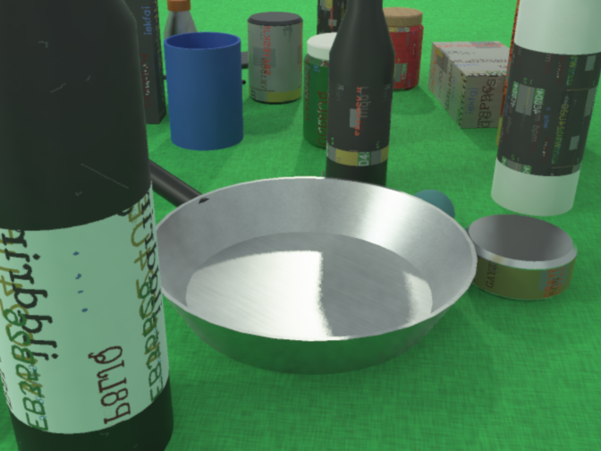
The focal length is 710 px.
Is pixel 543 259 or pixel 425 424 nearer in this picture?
pixel 425 424

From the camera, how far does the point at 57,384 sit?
336 millimetres

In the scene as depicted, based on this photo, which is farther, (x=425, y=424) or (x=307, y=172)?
(x=307, y=172)

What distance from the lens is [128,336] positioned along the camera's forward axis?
13.46 inches

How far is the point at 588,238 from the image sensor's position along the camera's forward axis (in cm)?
62.6

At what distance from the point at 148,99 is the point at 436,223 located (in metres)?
0.448

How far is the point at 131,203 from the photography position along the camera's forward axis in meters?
0.320

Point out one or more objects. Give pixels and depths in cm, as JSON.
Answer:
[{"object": "mug", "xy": [204, 89], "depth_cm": 77.0}, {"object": "can", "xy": [275, 57], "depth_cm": 92.0}, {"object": "box", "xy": [469, 80], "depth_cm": 84.7}]

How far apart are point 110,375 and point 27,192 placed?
104mm

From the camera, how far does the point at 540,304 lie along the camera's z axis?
1.746 ft

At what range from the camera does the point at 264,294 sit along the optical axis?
0.531m

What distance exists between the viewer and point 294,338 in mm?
416

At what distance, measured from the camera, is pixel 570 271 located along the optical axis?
21.06 inches

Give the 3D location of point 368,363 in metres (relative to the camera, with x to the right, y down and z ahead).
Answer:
(0.043, 0.089, 0.457)

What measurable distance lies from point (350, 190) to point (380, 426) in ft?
0.824

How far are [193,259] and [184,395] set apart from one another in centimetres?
14.9

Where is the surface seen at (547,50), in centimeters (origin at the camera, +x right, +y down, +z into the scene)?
(20.7, -14.6, 59.8)

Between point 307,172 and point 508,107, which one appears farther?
point 307,172
